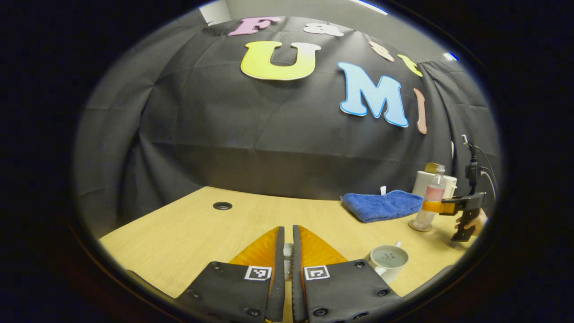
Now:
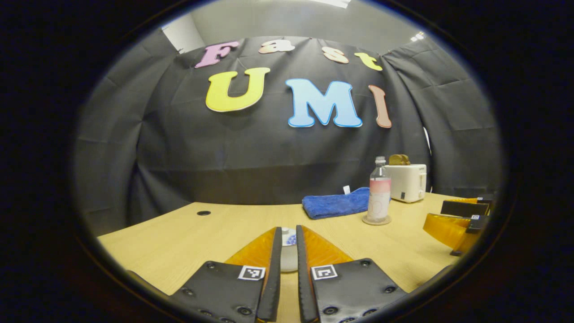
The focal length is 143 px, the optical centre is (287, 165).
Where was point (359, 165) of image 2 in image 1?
[398, 167]
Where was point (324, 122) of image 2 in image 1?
[376, 114]
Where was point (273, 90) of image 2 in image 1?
[322, 69]
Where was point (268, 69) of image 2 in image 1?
[318, 46]
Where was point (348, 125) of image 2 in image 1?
[396, 124]
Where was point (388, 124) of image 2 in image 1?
[425, 130]
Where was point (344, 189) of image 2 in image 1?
[381, 190]
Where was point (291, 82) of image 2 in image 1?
[343, 65]
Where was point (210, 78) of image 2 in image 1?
[248, 44]
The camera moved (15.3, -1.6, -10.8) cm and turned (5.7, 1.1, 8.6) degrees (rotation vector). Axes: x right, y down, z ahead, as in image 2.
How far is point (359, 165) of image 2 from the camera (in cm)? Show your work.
Same point in image 1: (398, 167)
Lens distortion: too large to triangulate
Depth by eye ≈ 63.8 cm
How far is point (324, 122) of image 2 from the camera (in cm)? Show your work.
Same point in image 1: (376, 114)
Lens distortion: too large to triangulate
Depth by eye ≈ 63.1 cm
